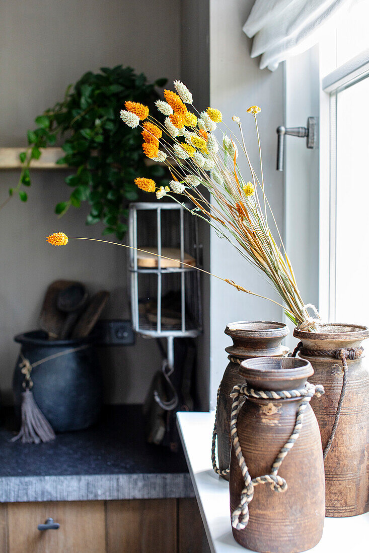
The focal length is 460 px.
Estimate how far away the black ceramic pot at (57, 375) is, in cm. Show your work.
Edges: (57, 340), (57, 432)
Real size ≈ 26.3 cm
Size in pixels = 432 - 340 = 92 px
Distance = focal length * real size / size in pixels = 460 * 26.3 / 92 = 131.5 cm
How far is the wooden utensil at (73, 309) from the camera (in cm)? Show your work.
Edges: (85, 287), (59, 337)
Real size ≈ 17.9 cm
Size in pixels = sqrt((85 - 59)^2 + (337 - 287)^2) = 56 px
Distance = focal length * real size / size in pixels = 460 * 17.9 / 56 = 147.0 cm
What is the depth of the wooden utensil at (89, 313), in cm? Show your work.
Edges: (105, 291), (76, 339)
Real size ≈ 17.1 cm
Size in pixels = sqrt((105 - 76)^2 + (339 - 291)^2) = 56 px
Distance = focal length * real size / size in pixels = 460 * 17.1 / 56 = 140.5 cm
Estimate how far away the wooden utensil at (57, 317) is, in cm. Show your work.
Edges: (70, 280), (51, 337)
Real size ≈ 19.7 cm
Size in pixels = sqrt((70 - 51)^2 + (337 - 280)^2) = 60 px
Distance = focal length * real size / size in pixels = 460 * 19.7 / 60 = 151.0 cm
